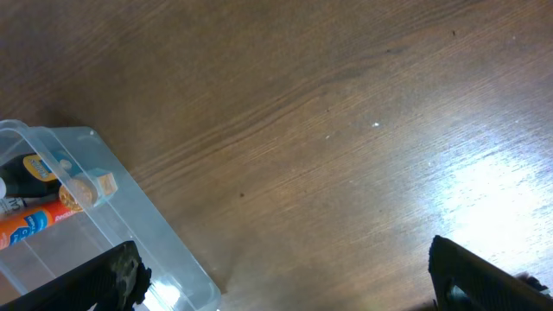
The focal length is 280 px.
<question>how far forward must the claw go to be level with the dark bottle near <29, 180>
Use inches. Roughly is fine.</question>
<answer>8in</answer>
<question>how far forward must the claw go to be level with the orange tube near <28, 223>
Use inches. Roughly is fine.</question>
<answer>6in</answer>
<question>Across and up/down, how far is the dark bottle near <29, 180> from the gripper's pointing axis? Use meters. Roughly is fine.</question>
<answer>left: 0.27m, then down: 0.08m</answer>
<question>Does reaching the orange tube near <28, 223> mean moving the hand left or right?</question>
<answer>left</answer>
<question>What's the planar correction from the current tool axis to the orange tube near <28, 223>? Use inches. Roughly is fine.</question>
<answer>left: 10in, then down: 5in</answer>
